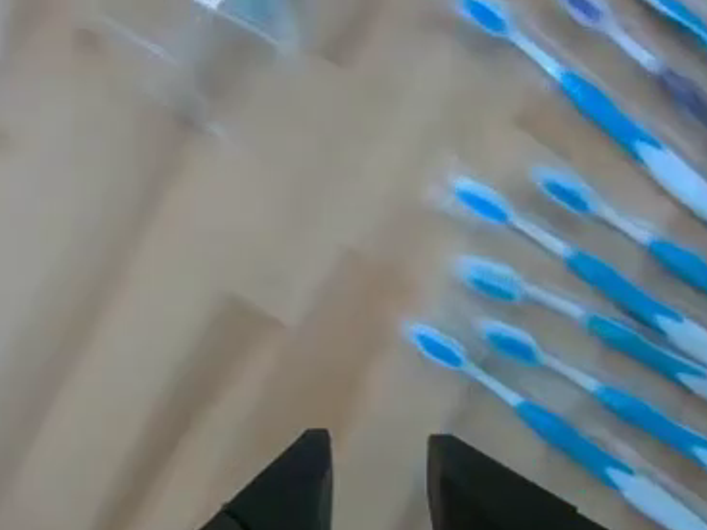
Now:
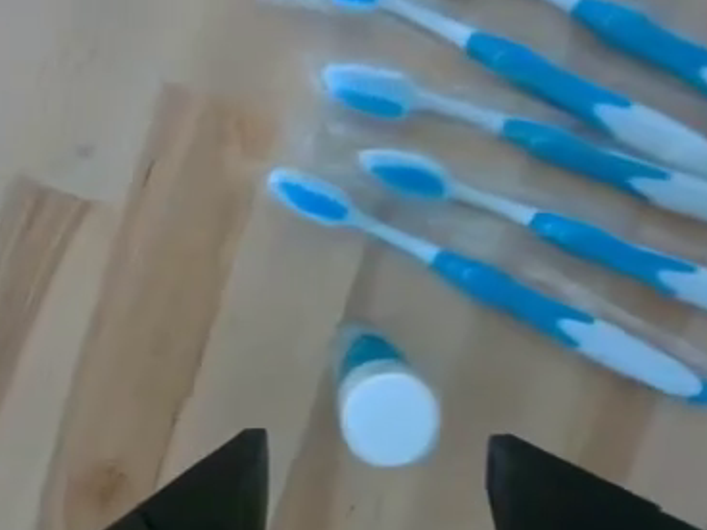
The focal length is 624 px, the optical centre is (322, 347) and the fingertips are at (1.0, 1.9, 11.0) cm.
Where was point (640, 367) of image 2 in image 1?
[669, 518]
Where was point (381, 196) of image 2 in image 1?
[488, 354]
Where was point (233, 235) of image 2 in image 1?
[373, 362]
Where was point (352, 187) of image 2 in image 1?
[469, 344]
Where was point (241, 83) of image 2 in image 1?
[396, 255]
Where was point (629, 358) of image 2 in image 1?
[661, 509]
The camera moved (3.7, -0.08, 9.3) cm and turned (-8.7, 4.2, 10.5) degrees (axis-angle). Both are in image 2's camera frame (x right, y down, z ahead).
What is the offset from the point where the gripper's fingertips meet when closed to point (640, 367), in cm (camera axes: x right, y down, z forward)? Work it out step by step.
Same point in image 1: (669, 518)
Lens distortion: small, but the parallax is too slight for a reliable depth
Depth ≈ 27.9 cm
Right of the camera = (x - centre x) · depth / focal length = (640 - 322) · 27.9 / 624 = 14.2 cm
Down from the camera = (y - centre y) · depth / focal length = (367 - 347) · 27.9 / 624 = 0.9 cm
Offset = (right, down, depth) - fingertips = (14.2, 0.9, 27.9) - (1.0, 1.9, 11.0) = (13.2, -1.0, 16.9) cm
Between the fingers? no
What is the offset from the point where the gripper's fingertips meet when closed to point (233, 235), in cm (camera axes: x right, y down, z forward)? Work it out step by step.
Same point in image 1: (373, 362)
Lens distortion: small
With the camera's turn undone = (373, 362) rotated by (8.7, -4.2, -10.5) degrees = (321, 262)
Shift in x = 321 - 233 = 88 px
Pixels from centre = 321 - 322 = -1 px
Depth = (focal length · move right - pixels from centre · move ahead) / shift = (624 · 3.7 - (-1) · 9.3) / 88 = (2308.8 - (-9.3)) / 88 = 2318.1 / 88 = 26.3 cm
Right of the camera = (x - centre x) · depth / focal length = (233 - 322) · 26.3 / 624 = -3.8 cm
Down from the camera = (y - centre y) · depth / focal length = (235 - 347) · 26.3 / 624 = -4.7 cm
Offset = (right, down, depth) - fingertips = (-3.8, -4.7, 26.3) - (1.0, 1.9, 11.0) = (-4.8, -6.6, 15.3) cm
Between the fingers? no
